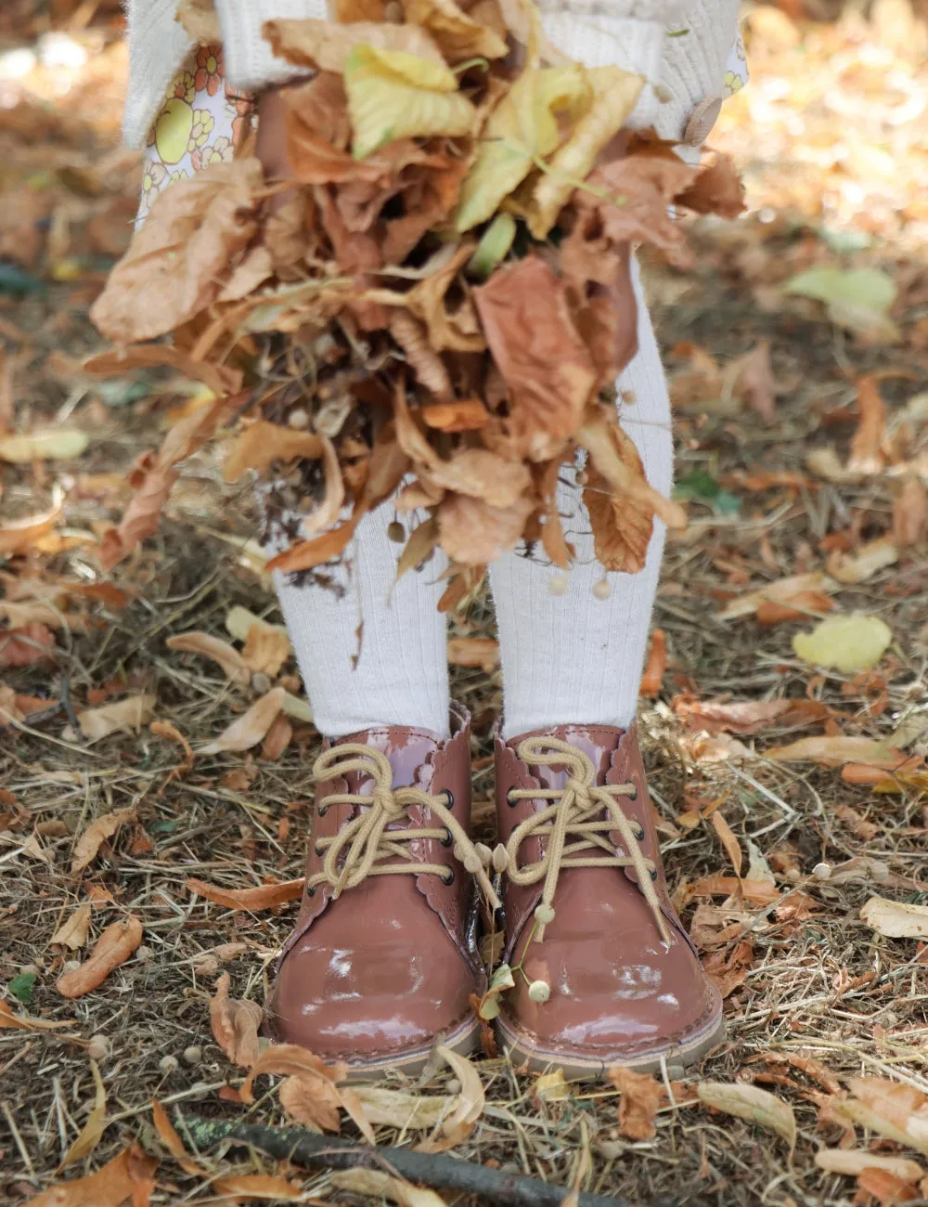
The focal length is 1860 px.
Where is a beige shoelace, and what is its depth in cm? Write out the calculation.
Position in the image: (575, 829)
Opposite edges: (530, 737), (667, 942)
Size in pixels = √((667 − 530)² + (942 − 737)²) = 247 px
Actual size ≈ 9.4 cm
Distance from the camera = focal length × actual size / size in pixels = 1860 × 9.4 / 247 = 70.8 cm
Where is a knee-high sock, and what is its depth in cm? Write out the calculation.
Position in the image: (581, 624)
Opposite edges: (545, 725), (635, 273)
Size in pixels = √((635 − 545)² + (725 − 273)²) = 461 px
Actual size ≈ 18.1 cm
Distance from the camera = focal length × actual size / size in pixels = 1860 × 18.1 / 461 = 73.0 cm
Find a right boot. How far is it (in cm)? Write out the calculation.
Position in the image: (388, 904)
Opposite edges: (366, 1074), (409, 731)
Size in pixels = √((409 − 366)² + (1074 − 731)²) = 346 px
Actual size ≈ 13.0 cm
Distance from the camera = focal length × actual size / size in pixels = 1860 × 13.0 / 346 = 69.9 cm
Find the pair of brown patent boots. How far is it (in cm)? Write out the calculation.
Position in the image: (429, 914)
Opposite edges: (309, 877), (689, 942)
Size in pixels = √((689 − 309)² + (942 − 877)²) = 386 px
Actual size ≈ 14.5 cm
Distance from the camera = focal length × actual size / size in pixels = 1860 × 14.5 / 386 = 69.9 cm
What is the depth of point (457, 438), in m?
0.592
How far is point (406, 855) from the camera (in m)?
0.704
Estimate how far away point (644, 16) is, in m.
0.602
